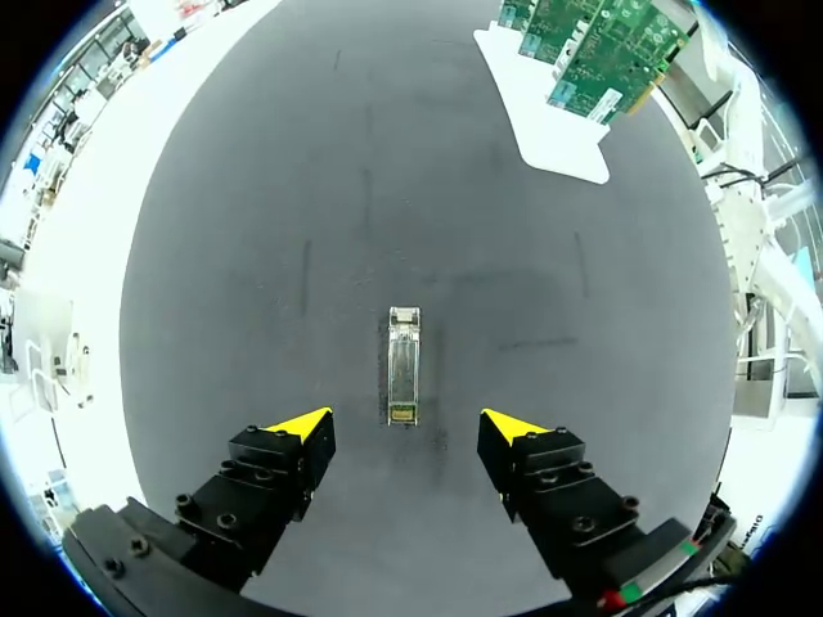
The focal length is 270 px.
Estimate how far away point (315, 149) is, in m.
0.146
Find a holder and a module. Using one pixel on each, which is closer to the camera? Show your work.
Holder: pixel (556, 129), depth ≈ 15.0 cm
Module: pixel (405, 366), depth ≈ 13.0 cm
Depths: 13.0 < 15.0
Closer to the camera: module
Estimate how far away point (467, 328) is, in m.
0.136
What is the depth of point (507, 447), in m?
0.085
